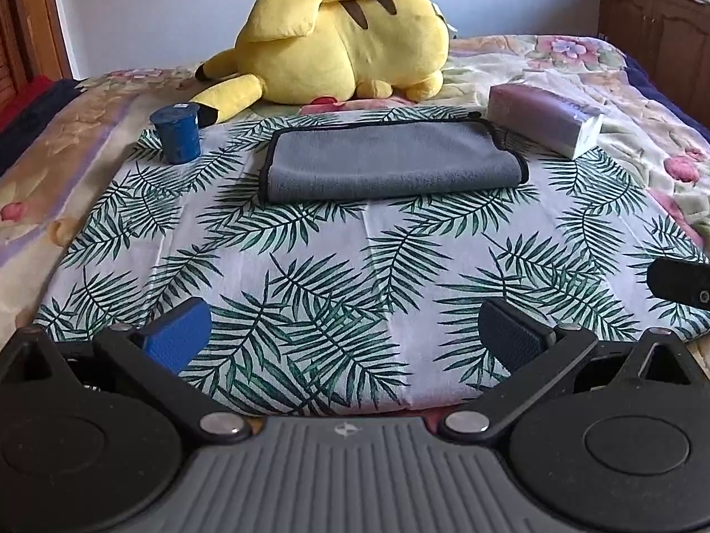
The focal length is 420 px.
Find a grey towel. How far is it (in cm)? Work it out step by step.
Location: (357, 161)
Edges: (264, 166), (515, 153)
Span in the image = √((515 − 264)² + (166 − 153)²) = 251 px
True span ≈ 27.8 cm
Depth = focal length × true span ÷ span in the image = 420 × 27.8 ÷ 251 = 46.5 cm
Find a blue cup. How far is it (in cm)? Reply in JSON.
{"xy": [174, 121], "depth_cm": 47.7}
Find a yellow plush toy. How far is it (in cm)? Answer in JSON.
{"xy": [310, 40], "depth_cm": 64.2}
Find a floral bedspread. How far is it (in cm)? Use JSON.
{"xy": [3, 250], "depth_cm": 36.7}
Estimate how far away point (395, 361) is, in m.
0.266
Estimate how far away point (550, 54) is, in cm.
90.3
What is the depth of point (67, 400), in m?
0.057
